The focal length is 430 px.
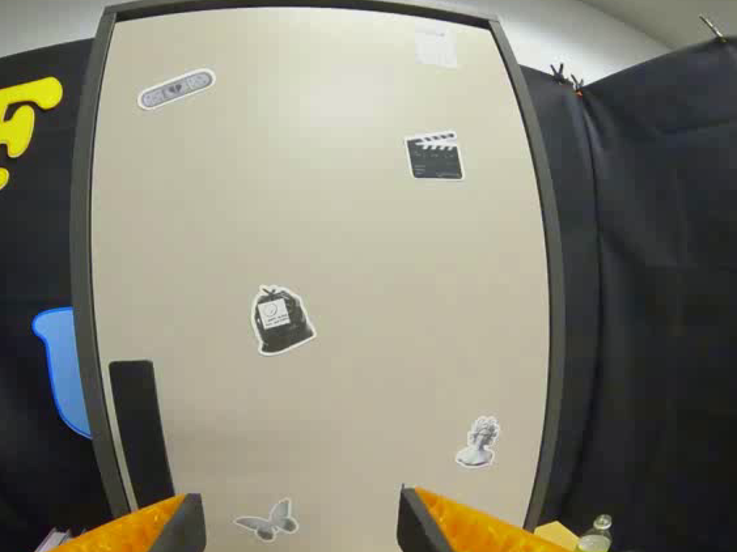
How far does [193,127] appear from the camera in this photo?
278 mm

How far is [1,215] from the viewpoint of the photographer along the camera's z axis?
0.62 metres

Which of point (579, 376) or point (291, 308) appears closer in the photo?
point (291, 308)

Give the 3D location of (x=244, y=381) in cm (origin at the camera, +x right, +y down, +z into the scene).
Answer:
(-8.3, 8.1, 27.1)

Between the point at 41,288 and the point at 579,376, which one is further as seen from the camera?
the point at 579,376

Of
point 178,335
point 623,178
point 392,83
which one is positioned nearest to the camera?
point 178,335

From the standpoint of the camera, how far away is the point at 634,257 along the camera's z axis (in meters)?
0.94

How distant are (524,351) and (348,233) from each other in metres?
0.17

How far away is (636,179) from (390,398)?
1.01 meters

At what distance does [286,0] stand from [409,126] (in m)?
0.18

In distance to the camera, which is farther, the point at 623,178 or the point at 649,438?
the point at 623,178

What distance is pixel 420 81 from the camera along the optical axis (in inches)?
12.40

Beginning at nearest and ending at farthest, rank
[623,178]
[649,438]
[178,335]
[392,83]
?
1. [178,335]
2. [392,83]
3. [649,438]
4. [623,178]

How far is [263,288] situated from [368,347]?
0.276 ft

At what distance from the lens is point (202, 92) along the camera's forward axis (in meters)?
0.28

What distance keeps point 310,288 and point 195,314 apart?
0.263ft

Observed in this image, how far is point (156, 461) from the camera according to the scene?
0.25 m

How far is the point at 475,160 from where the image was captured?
314 mm

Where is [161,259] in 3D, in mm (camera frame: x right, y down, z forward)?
(-138, -15, 266)

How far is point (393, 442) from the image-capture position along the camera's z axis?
288mm

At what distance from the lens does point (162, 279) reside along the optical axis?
265 millimetres

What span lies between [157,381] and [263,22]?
34.1 centimetres

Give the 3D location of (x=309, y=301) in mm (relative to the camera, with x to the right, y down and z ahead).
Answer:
(-39, 19, 283)
